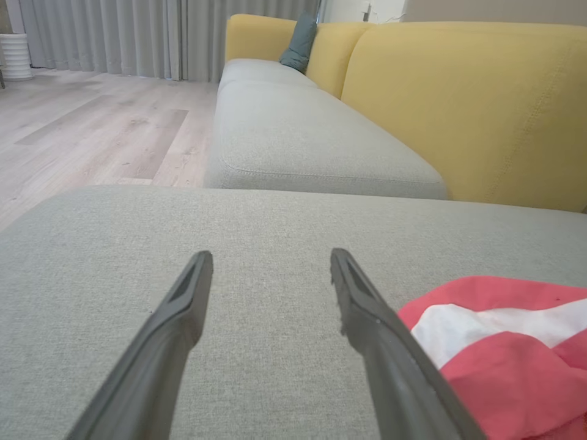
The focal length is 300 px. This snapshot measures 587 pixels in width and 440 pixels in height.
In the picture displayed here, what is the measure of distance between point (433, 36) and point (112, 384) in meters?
1.155

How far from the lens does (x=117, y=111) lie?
78.22 inches

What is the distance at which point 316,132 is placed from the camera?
0.777 metres

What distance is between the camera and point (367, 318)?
0.075m

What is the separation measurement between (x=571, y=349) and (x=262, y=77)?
1.678 meters

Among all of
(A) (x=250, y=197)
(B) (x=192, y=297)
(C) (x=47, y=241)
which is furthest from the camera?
(A) (x=250, y=197)

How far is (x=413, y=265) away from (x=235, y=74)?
1.707 meters

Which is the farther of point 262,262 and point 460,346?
point 262,262

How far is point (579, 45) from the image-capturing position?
567 millimetres

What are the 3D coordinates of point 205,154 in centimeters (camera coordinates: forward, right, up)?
(153.4, -45.9, 33.8)

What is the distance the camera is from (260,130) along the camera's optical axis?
2.489ft

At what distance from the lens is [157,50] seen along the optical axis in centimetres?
314.0

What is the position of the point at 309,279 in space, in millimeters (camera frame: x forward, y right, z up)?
(286, 15, -57)

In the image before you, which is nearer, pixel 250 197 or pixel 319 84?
pixel 250 197

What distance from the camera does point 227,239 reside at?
32.5 cm

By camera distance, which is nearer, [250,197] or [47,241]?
[47,241]

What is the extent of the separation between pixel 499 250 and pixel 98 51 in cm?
400.5

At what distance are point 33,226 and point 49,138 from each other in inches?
60.10

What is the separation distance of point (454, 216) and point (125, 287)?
0.443m

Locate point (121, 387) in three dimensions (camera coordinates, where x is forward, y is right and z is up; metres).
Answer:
(0.056, -0.035, -0.035)

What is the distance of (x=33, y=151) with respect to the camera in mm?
1281

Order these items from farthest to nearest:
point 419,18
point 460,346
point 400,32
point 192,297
point 419,18 > point 400,32 > point 460,346 > point 192,297

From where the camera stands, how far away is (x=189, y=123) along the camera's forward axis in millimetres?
1976
